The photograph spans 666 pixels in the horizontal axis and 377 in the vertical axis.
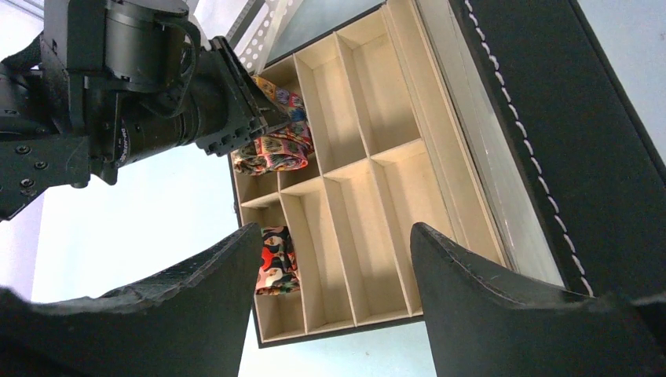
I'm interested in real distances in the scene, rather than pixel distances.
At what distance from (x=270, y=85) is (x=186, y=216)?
253 mm

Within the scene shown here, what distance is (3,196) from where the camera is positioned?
0.188 meters

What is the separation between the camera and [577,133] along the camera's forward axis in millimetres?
79

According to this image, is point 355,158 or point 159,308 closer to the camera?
point 159,308

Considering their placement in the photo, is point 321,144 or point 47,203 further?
point 47,203

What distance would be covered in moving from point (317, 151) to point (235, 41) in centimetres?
18.7

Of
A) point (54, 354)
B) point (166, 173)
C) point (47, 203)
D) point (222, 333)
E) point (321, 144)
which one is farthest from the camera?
point (47, 203)

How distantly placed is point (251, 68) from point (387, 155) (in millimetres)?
246

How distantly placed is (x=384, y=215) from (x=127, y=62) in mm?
262

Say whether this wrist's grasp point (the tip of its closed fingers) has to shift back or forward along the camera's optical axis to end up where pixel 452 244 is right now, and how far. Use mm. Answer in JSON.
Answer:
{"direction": "back", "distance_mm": 37}

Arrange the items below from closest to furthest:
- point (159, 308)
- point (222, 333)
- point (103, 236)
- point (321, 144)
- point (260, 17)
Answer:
point (159, 308) < point (222, 333) < point (321, 144) < point (260, 17) < point (103, 236)

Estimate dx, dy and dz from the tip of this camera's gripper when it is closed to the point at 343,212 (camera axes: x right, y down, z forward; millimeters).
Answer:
(10, 10, 252)

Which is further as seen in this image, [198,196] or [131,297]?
[198,196]

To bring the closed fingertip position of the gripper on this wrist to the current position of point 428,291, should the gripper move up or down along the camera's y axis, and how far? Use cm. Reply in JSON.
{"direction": "down", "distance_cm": 1.9}

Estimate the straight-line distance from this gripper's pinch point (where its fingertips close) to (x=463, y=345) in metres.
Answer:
0.075

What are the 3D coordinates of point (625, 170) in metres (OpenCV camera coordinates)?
(0.064, -0.004, 0.074)

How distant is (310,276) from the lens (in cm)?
39.4

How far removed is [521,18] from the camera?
8.7cm

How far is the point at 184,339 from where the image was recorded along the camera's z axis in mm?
76

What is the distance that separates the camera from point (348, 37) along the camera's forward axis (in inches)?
16.13

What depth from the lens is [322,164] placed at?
0.393 m

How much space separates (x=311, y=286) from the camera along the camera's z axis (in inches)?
15.28

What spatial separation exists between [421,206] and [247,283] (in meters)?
0.276

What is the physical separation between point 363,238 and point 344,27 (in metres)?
0.247

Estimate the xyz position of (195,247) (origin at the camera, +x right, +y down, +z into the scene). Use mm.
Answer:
(-209, 88, 503)

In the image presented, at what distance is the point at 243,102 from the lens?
310 mm

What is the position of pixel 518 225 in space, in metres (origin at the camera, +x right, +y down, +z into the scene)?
(0.164, 0.033, 0.302)
